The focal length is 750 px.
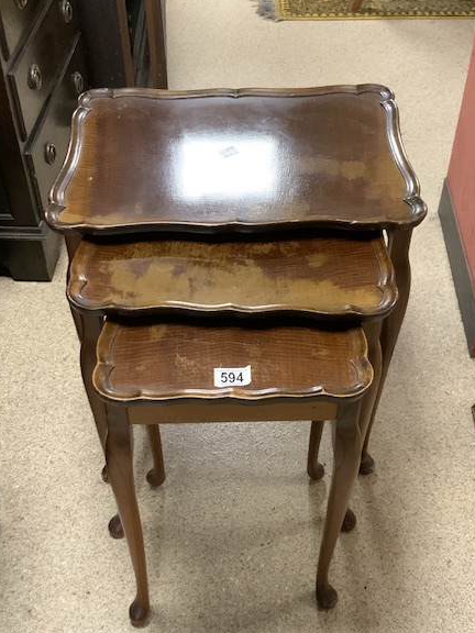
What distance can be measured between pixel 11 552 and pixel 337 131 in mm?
957

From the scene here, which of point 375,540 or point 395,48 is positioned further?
point 395,48

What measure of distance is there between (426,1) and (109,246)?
9.10 feet

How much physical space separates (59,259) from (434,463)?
112 centimetres

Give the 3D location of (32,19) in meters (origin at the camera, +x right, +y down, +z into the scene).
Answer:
(-0.49, -0.70, 1.80)

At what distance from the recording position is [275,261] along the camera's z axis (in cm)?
110

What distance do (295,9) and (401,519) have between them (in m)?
2.57

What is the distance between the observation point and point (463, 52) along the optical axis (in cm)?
300

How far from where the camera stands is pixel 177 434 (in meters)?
1.60

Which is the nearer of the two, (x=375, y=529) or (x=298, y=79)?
(x=375, y=529)

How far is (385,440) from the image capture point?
1585mm

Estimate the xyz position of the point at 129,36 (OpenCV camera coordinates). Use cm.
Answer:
(-35, -90, 243)

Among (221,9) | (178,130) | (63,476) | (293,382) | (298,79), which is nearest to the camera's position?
(293,382)

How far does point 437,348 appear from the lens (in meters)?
1.79

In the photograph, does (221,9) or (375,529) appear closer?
(375,529)

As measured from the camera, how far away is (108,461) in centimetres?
105

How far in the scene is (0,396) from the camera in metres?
1.67

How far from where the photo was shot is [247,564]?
1.37 meters

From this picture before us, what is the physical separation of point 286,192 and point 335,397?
361 mm

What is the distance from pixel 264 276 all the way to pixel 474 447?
0.75 metres

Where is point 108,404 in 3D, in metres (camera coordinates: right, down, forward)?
(-0.17, 0.11, 0.97)

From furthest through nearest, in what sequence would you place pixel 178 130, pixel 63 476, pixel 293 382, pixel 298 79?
pixel 298 79 > pixel 63 476 > pixel 178 130 > pixel 293 382

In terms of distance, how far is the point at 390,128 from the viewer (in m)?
1.28
